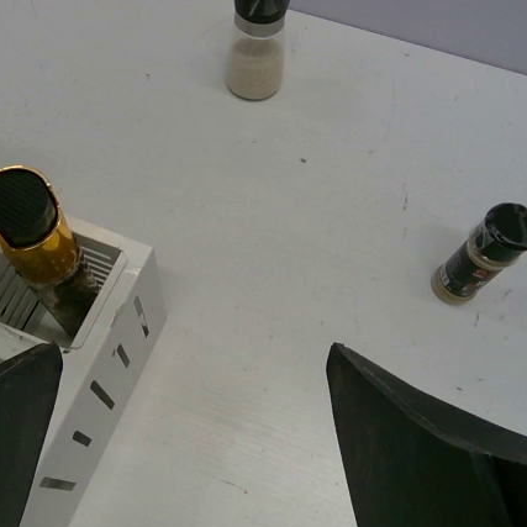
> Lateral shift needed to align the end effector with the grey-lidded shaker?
4.8 cm to the right
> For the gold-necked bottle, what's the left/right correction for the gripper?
9.1 cm to the left
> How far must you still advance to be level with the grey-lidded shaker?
42.4 cm
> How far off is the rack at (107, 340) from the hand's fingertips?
16.0 cm
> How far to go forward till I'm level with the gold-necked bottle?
10.4 cm
